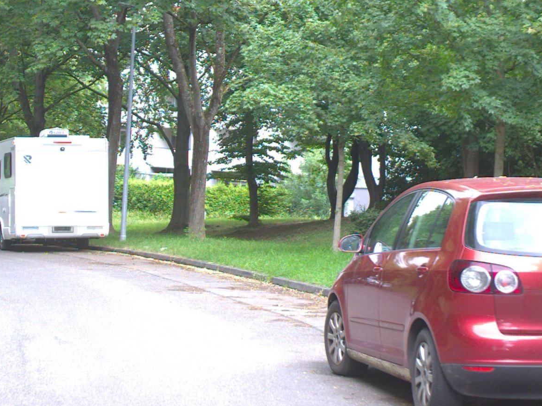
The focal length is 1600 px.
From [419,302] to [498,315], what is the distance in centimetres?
90

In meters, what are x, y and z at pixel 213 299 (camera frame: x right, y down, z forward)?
(-0.76, 1.29, 21.30)

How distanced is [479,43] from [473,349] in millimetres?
12367

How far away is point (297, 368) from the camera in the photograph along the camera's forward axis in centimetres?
1324

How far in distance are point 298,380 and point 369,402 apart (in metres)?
1.30

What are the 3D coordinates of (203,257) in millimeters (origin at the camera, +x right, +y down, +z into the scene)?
(-1333, 1073, 31558)

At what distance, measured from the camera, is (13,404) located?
10.4 m

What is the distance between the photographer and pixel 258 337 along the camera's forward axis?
15899 millimetres

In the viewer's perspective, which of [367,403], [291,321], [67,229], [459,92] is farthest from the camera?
[67,229]

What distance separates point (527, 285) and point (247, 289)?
13.9 m

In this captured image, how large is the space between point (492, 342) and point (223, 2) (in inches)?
999

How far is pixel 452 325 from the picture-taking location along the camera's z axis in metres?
9.93

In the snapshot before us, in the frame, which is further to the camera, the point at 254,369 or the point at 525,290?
the point at 254,369

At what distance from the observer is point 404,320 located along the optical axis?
10896mm

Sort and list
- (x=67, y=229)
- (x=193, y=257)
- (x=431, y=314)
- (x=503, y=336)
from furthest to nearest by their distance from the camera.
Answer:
1. (x=67, y=229)
2. (x=193, y=257)
3. (x=431, y=314)
4. (x=503, y=336)

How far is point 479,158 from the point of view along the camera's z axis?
4407 centimetres

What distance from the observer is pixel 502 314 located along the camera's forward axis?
9.65 metres

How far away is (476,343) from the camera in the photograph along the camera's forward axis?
381 inches

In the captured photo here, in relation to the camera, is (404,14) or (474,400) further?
(404,14)

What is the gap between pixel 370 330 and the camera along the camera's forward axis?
11.9 m

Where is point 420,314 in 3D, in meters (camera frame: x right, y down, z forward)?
(0.96, 0.71, 10.31)

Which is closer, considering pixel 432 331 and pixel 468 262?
pixel 468 262

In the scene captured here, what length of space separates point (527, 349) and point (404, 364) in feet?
5.08
